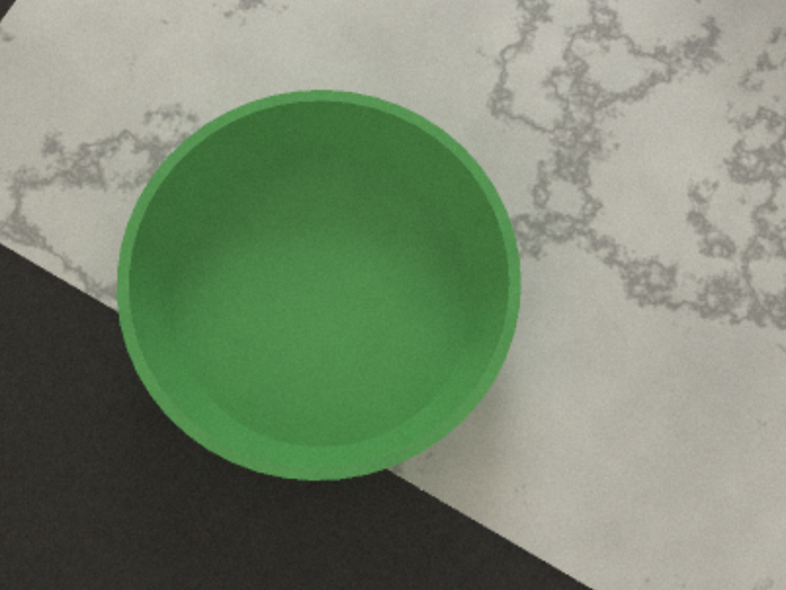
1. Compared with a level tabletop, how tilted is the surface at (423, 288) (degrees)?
0
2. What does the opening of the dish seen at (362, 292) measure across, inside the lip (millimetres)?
112
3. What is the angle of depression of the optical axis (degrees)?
75
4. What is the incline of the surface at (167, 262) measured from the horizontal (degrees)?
64
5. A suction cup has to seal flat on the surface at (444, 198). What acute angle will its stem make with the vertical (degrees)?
64
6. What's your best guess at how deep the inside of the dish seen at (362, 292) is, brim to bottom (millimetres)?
23
